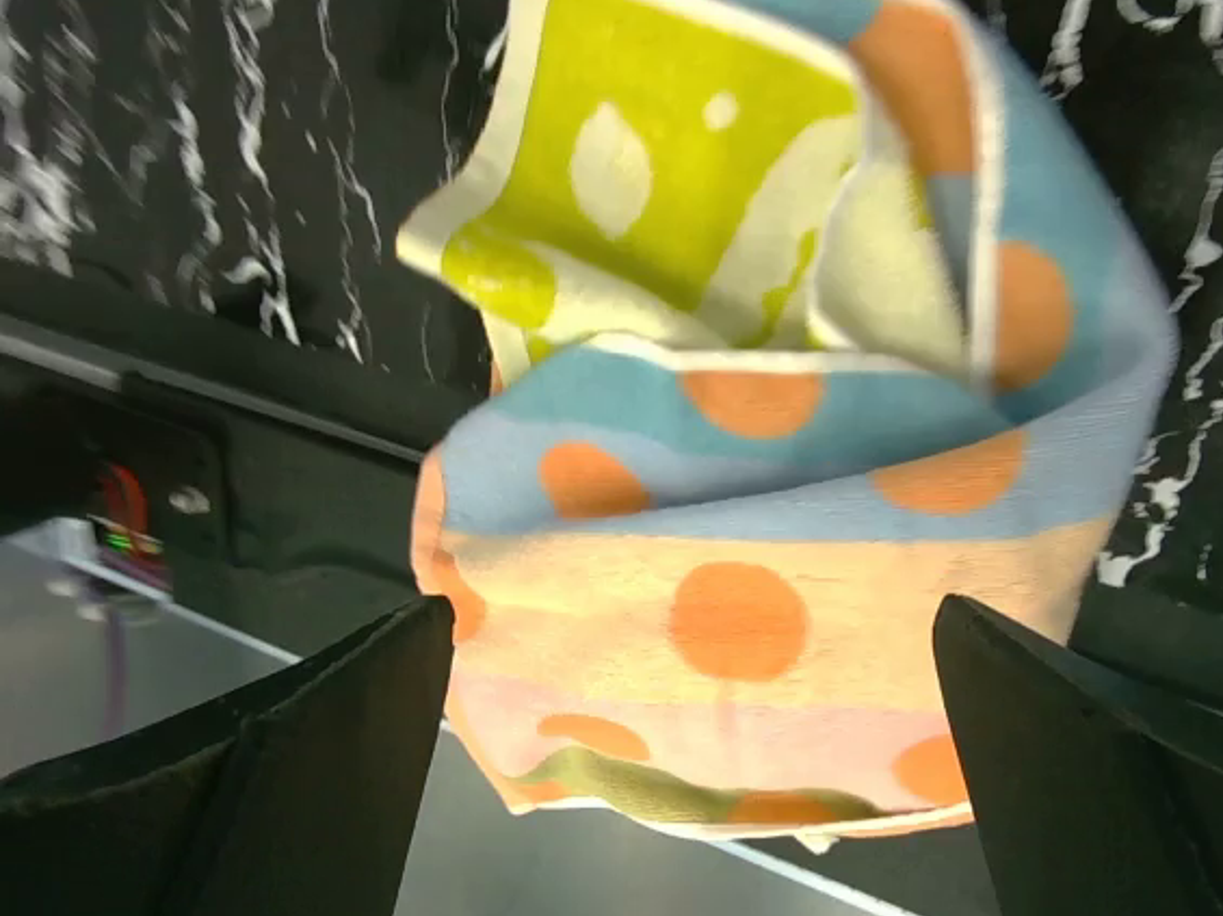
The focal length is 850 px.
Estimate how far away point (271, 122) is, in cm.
32.5
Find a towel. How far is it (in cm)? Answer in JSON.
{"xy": [814, 293], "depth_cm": 24.7}
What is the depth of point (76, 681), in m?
0.520
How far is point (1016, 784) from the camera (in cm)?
11.4
